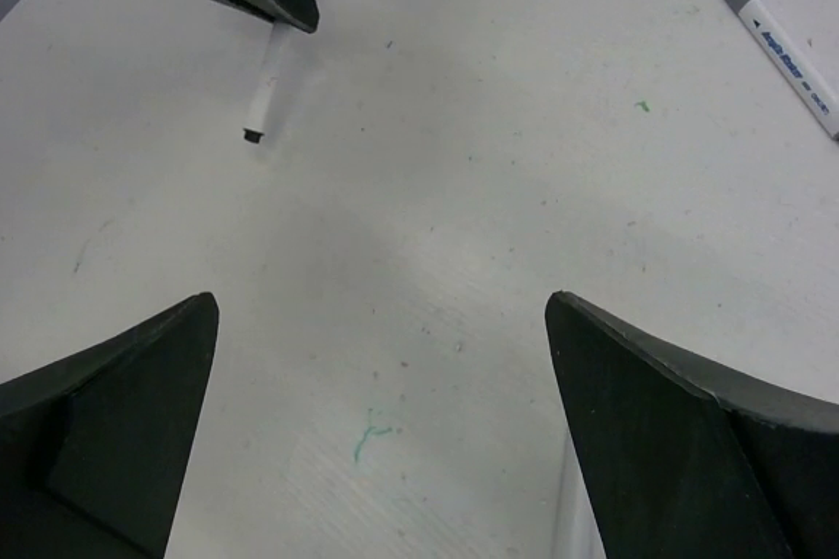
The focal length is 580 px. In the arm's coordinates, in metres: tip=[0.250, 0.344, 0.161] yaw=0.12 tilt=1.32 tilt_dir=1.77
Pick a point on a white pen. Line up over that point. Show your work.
White pen: pixel (788, 57)
Going straight down, the gripper lands at: (469, 377)
Offset right in the image ≈ 0.174 m
Offset up in the image ≈ 0.149 m
Image right, in the arm's axes = (cos(yaw), sin(yaw)) = (cos(0.12), sin(0.12)) = (0.993, 0.120)
Image up, in the arm's axes = (-sin(yaw), cos(yaw)) = (-0.120, 0.993)
Move = offset right * image right + offset up * image up = 0.174 * (0.993, 0.120) + 0.149 * (-0.120, 0.993) = (0.155, 0.169) m
Target = tip + move = (0.250, 0.344) + (0.155, 0.169) = (0.405, 0.513) m
Distance to move = sqrt(0.155^2 + 0.169^2) = 0.229 m
Lined up before moving (within 0.02 m)? 0.229 >= 0.02, so no
